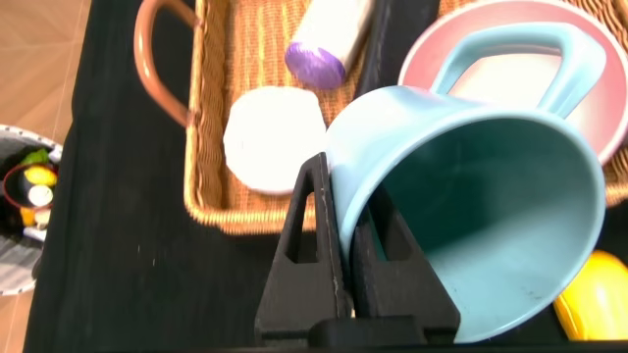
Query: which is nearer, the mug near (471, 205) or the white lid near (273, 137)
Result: the mug
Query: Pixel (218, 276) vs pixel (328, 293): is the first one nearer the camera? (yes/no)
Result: no
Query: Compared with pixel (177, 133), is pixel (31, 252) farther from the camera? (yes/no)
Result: yes
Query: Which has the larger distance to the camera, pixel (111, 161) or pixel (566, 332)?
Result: pixel (111, 161)
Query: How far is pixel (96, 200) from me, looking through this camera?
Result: ~34.2 cm
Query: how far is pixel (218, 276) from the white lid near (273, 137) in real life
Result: ~14.4 cm
